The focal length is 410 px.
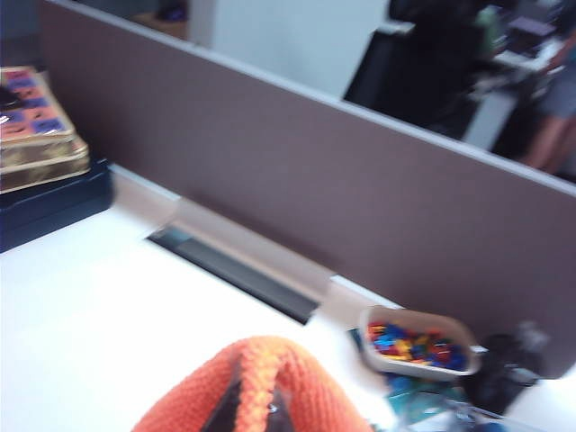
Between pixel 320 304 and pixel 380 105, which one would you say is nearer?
pixel 320 304

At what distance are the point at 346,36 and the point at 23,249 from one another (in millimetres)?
1742

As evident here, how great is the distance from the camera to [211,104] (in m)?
0.76

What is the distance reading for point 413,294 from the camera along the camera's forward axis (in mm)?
741

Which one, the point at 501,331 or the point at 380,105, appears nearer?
the point at 501,331

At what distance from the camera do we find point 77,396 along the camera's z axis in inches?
21.93

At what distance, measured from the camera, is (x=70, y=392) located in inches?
21.98

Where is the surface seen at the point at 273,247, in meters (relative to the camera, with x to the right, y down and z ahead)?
(-0.040, 0.066, 0.805)

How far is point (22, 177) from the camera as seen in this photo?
72.1 centimetres

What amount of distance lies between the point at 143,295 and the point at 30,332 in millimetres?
170

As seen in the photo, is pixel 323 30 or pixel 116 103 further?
pixel 323 30

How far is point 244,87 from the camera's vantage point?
2.328 ft

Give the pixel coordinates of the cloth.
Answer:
(297, 396)

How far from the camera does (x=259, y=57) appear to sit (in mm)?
2228

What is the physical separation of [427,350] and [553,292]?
0.696ft

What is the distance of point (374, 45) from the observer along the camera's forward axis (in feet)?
5.60

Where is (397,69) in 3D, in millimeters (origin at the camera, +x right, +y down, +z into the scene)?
(431, -600, 1699)

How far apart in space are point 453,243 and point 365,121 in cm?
24.0
